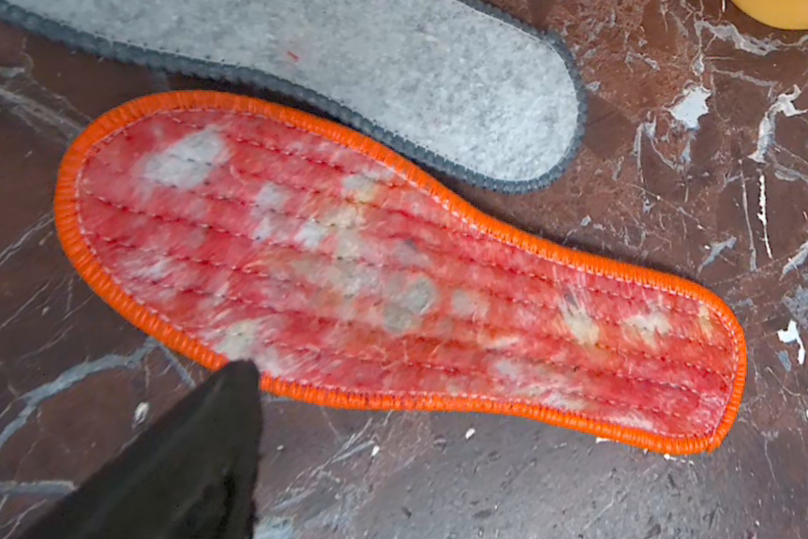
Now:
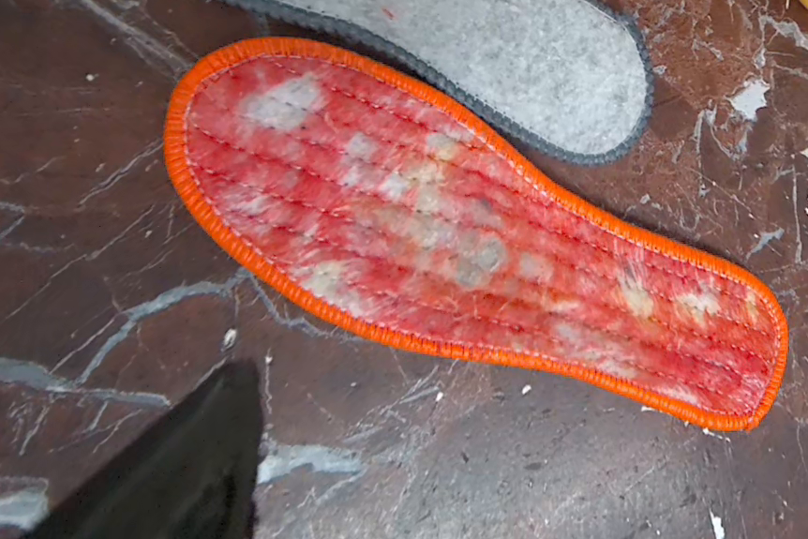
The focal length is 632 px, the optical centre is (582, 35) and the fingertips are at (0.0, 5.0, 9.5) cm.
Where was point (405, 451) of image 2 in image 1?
[341, 512]
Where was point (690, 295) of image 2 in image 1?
[638, 317]
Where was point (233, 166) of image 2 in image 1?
[133, 230]
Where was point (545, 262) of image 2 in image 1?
[479, 298]
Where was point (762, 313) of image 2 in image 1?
[717, 327]
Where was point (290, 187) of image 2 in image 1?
[195, 246]
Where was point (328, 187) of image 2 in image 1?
[238, 242]
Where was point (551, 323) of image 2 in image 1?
[490, 362]
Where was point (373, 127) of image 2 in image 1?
[284, 175]
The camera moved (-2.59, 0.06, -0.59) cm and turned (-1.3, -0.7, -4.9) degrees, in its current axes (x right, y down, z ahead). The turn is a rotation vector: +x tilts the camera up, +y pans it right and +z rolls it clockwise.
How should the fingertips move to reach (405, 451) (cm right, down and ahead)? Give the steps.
Match in image 1: (341, 512)
Lens distortion: small
Corrected for the turn = (341, 512) rotated by (1.3, 0.7, 4.9) degrees = (315, 466)
Parallax in x = 315 − 405 = -90 px
Pixels from centre = 315 − 582 = -267 px
Depth = (focal length × move right − pixels from centre × move ahead) / parallax = (632 × (-2.59) − (-267) × (-0.59)) / (-90) = (-1636.88 − 157.53) / (-90) = -1794.41 / (-90) = 19.9 cm
Right of the camera ≈ -5.6 cm
Down from the camera ≈ 12.2 cm
Offset = (right, down, depth) − fingertips = (-5.6, 12.2, 19.9) − (0.0, 5.0, 9.5) = (-5.6, 7.2, 10.4) cm
Would closing now pinch that exact spot? no
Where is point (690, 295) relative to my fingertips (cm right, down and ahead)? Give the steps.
Match in image 1: (638, 317)
Lens distortion: small
Corrected for the turn = (638, 317) rotated by (1.3, 0.7, 4.9) degrees = (622, 304)
Parallax in x = 622 − 690 = -68 px
Pixels from centre = 622 − 582 = 40 px
Depth = (focal length × move right − pixels from centre × move ahead) / parallax = (632 × (-2.59) − 40 × (-0.59)) / (-68) = (-1636.88 − (-23.6)) / (-68) = -1613.28 / (-68) = 23.7 cm
Right of the camera ≈ 4.1 cm
Down from the camera ≈ 9.2 cm
Offset = (right, down, depth) − fingertips = (4.1, 9.2, 23.7) − (0.0, 5.0, 9.5) = (4.1, 4.2, 14.2) cm
Would closing now pinch that exact spot? no
